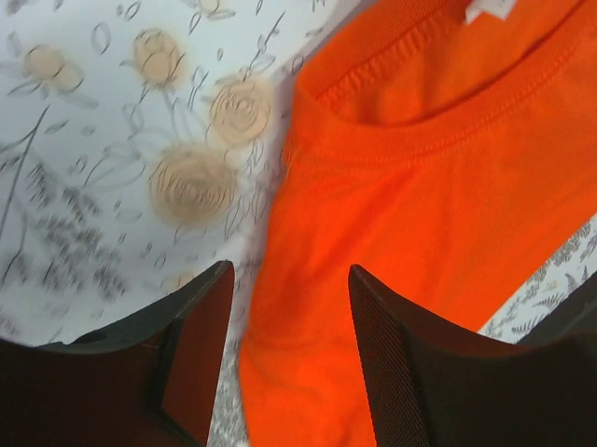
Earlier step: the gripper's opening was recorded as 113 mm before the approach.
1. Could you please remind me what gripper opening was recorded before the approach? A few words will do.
113 mm
2. how far pixel (18, 350) from the orange fabric at (410, 186)
[inches] Leave out the unit.
8
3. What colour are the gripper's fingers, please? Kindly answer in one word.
Black
4. Please compare pixel (367, 422) and the orange fabric at (410, 186) and say which is nearer to the camera.
orange fabric at (410, 186)
5. What is the distance between the camera and pixel (299, 327)? [inches] Leave out the unit.
8
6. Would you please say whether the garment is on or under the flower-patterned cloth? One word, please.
On
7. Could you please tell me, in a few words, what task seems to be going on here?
Handling a garment
